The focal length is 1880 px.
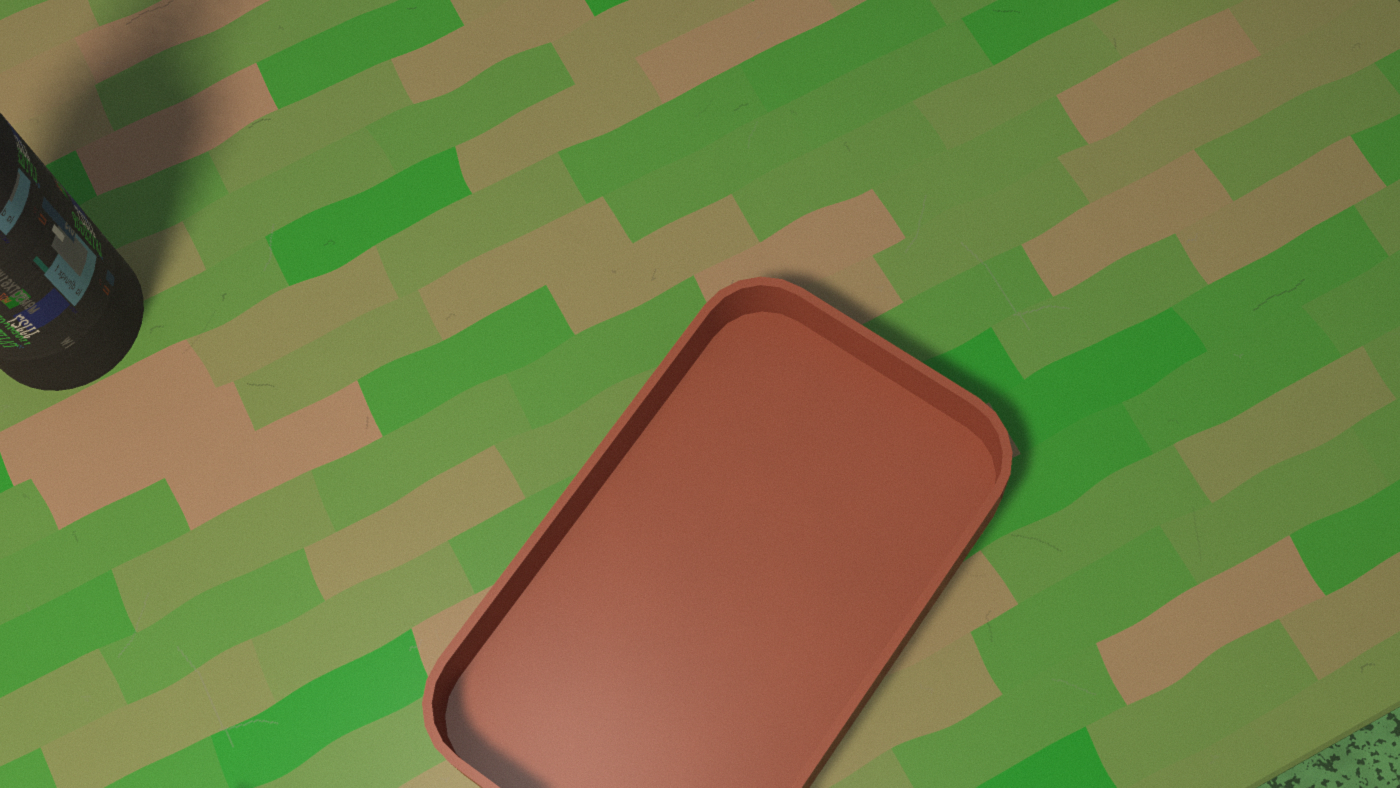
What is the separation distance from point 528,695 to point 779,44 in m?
0.34

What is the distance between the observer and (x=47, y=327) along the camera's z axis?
32.15 inches

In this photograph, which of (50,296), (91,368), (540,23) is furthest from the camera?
(540,23)

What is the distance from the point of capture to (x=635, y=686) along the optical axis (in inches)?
31.94

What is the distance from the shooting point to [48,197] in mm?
776

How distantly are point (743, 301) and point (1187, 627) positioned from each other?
0.24 m

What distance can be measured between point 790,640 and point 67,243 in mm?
352

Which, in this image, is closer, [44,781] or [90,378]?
[44,781]

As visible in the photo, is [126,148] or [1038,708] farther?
[126,148]

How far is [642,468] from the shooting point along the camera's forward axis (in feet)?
2.77

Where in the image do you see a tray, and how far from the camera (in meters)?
[726, 562], 0.828 meters

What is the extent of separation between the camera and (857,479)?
32.96 inches

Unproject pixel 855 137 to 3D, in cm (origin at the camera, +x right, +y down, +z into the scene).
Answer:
(7.4, -12.3, 89.8)

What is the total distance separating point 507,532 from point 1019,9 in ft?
1.17

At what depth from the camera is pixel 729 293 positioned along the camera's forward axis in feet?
2.75

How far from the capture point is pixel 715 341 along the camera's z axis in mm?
863

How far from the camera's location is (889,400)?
849mm

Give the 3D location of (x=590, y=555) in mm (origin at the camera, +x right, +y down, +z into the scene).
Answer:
(-48, 72, 832)
